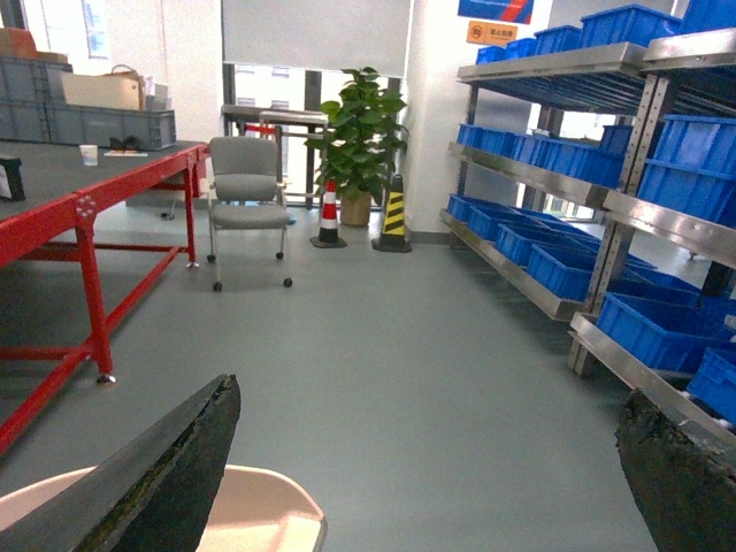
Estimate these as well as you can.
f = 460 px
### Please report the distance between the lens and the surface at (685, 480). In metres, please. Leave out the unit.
0.078

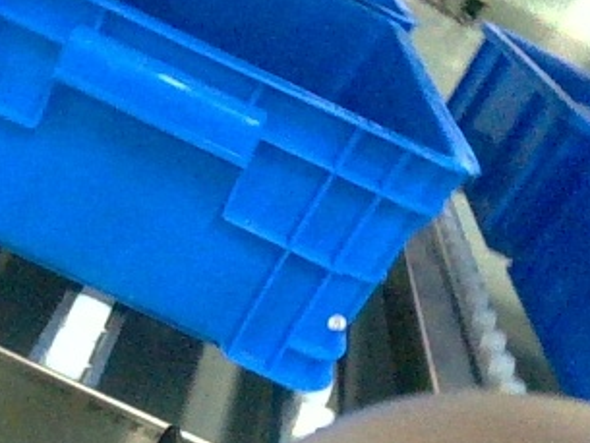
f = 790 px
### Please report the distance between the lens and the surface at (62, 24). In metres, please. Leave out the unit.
0.377

